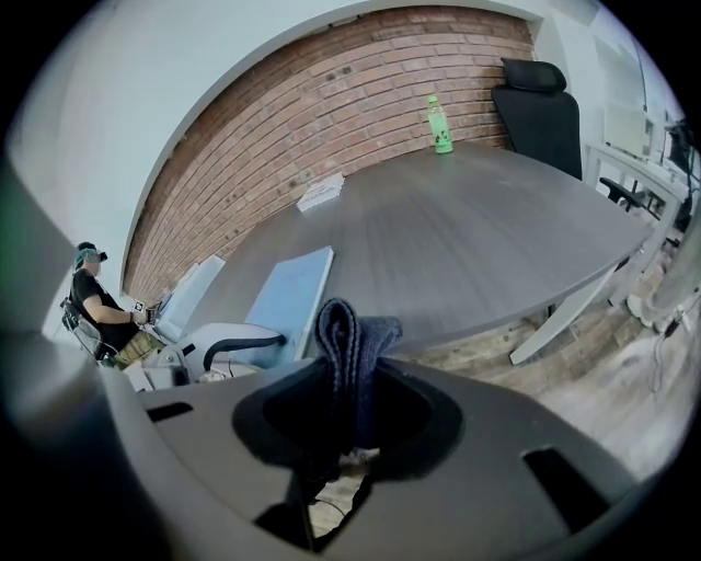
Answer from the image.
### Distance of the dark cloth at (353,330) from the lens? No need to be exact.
4 in.

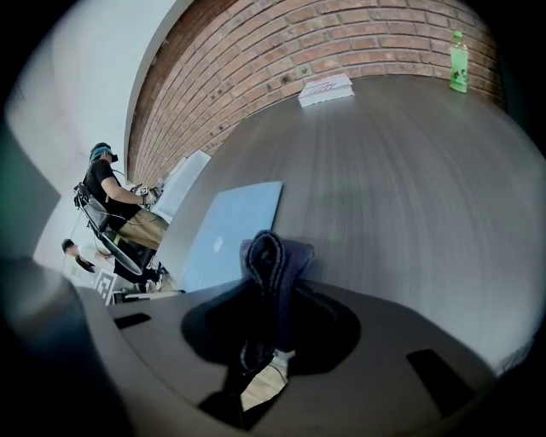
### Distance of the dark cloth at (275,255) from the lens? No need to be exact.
4 in.

